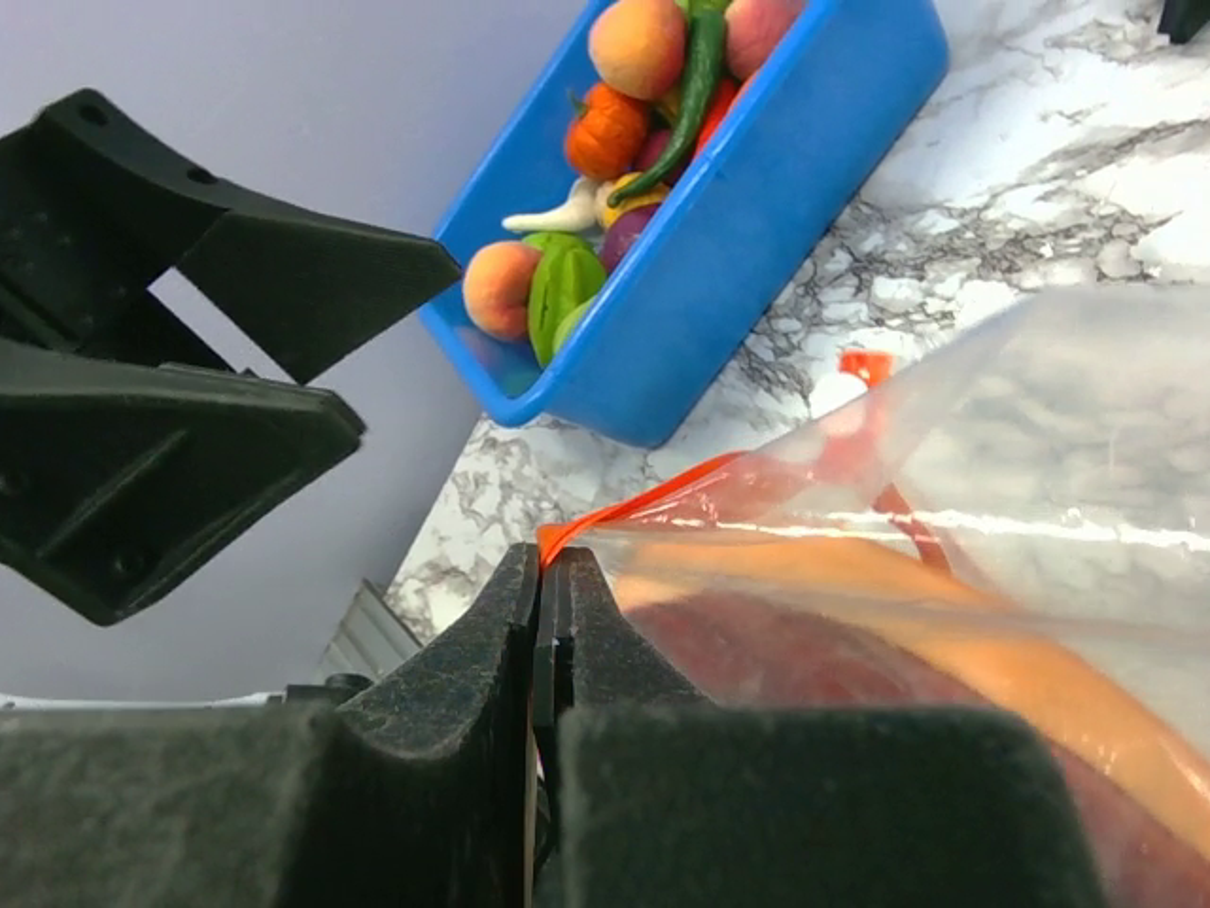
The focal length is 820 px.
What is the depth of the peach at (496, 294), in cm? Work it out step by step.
Physical size ≈ 7.3 cm
Edge pixels: (489, 333), (507, 240)
Size in the image = sqrt((507 - 489)^2 + (333 - 240)^2) = 95 px
Distance from the camera = focal length * physical size / size in the image = 820 * 7.3 / 95 = 63.0 cm
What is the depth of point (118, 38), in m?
0.590
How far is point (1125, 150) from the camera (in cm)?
41.2
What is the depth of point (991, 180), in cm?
46.4
